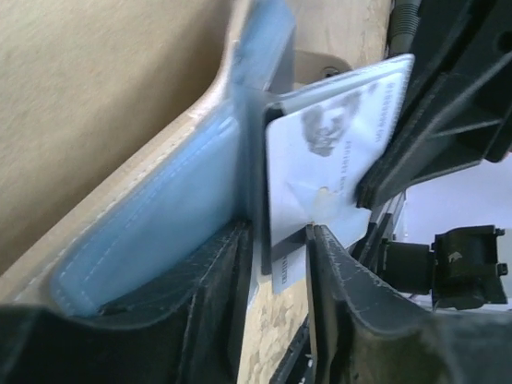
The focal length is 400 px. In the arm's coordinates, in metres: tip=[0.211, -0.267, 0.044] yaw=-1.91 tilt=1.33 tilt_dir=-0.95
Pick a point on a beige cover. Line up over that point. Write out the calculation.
Beige cover: at (63, 33)
Spot straight below the gripper: (277, 230)
Gap right in the picture ≈ -0.064 m
Gap up in the picture ≈ 0.056 m
Picture right, in the arm's axes = (cos(yaw), sin(yaw)) = (cos(-1.91), sin(-1.91)) = (-0.333, -0.943)
Picture up, in the arm's axes = (-sin(yaw), cos(yaw)) = (0.943, -0.333)
Move = gap right · picture right + gap up · picture up = -0.064 · (-0.333, -0.943) + 0.056 · (0.943, -0.333) = (0.074, 0.042) m
New position = tip + move = (0.211, -0.267) + (0.074, 0.042) = (0.285, -0.225) m
Length of the move = √(0.074² + 0.042²) = 0.085 m
Already lined up (within 0.02 m)? 0.085 ≥ 0.02, so no
